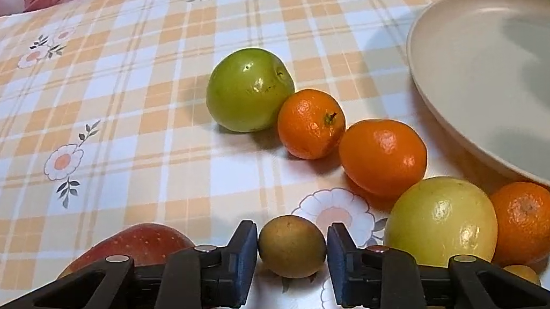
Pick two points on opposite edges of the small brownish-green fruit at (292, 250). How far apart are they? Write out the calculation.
Real span ≈ 2.7 cm
Edge pixels: (292, 214), (292, 279)
Span in the image = 279 − 214 = 65 px
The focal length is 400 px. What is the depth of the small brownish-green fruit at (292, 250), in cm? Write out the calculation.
Distance = focal length × real span / span in the image = 400 × 2.7 / 65 = 16.6 cm
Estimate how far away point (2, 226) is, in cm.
19.9
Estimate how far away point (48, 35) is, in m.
0.36
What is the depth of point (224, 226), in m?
0.19
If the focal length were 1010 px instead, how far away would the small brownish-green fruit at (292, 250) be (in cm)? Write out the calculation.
Distance = focal length × real span / span in the image = 1010 × 2.7 / 65 = 42.0 cm
